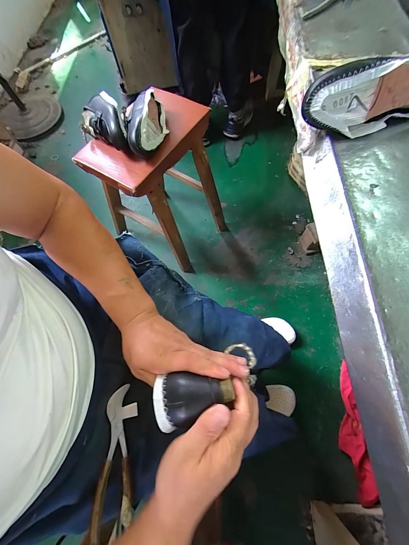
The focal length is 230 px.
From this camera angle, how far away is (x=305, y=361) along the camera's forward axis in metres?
0.891

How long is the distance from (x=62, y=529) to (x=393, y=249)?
561mm

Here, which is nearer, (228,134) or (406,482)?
(406,482)

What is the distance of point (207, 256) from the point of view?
1.088 metres

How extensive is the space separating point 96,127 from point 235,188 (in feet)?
2.557

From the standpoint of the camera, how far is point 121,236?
43.9 centimetres

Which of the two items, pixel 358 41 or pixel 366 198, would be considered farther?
pixel 358 41

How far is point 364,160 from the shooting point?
35.4 centimetres

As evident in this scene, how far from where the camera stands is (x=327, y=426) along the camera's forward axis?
807mm

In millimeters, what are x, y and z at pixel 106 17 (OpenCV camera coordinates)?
(-446, -1157, 1039)

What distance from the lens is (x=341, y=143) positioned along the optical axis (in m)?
0.377

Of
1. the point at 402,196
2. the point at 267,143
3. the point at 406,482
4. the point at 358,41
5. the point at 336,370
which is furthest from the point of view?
the point at 267,143

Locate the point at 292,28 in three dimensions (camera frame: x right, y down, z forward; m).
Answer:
(0.196, -0.542, 0.508)

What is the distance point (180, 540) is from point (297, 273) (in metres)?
0.963

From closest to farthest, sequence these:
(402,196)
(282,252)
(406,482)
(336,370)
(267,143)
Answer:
(406,482), (402,196), (336,370), (282,252), (267,143)

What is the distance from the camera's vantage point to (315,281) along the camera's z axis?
3.319 feet

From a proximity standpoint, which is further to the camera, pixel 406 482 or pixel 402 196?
pixel 402 196

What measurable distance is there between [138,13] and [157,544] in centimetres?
161.6

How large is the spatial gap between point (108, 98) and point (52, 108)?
119.2 centimetres

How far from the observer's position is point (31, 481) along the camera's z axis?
21.4 cm

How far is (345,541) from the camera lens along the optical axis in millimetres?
556

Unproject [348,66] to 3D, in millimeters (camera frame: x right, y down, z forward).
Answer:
(194, -277, 307)

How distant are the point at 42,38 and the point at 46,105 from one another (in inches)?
27.61
